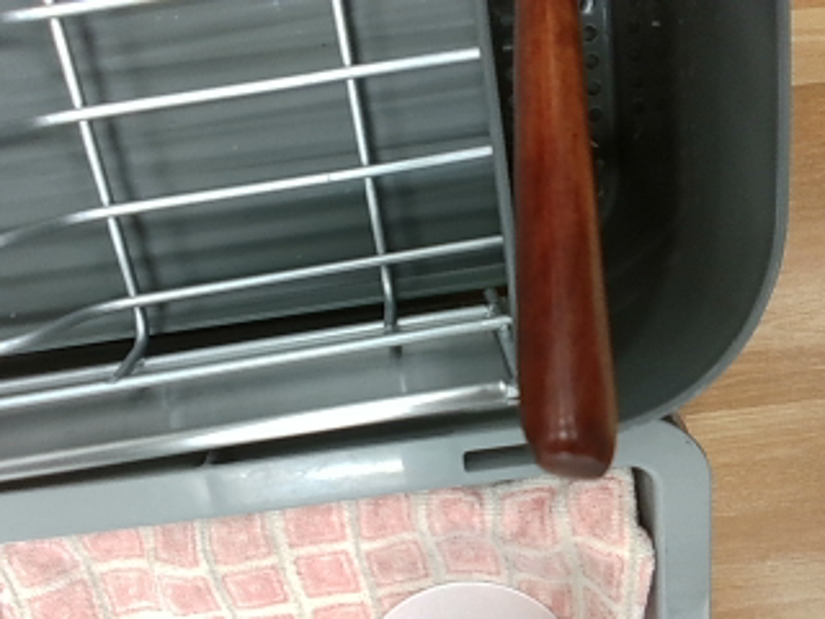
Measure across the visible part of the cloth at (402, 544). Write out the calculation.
Physical size ≈ 18.4 cm
Opposite edges: (24, 544), (648, 544)
Size in the image = 648 - 24 = 624 px
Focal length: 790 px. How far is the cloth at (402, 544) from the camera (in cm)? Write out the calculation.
Depth = focal length · physical size / size in the image = 790 · 18.4 / 624 = 23.3 cm
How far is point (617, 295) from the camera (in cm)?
22.4
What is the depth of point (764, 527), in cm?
36.5
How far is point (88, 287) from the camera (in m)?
0.281
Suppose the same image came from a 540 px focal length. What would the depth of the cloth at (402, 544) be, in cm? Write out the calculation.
Depth = focal length · physical size / size in the image = 540 · 18.4 / 624 = 15.9 cm
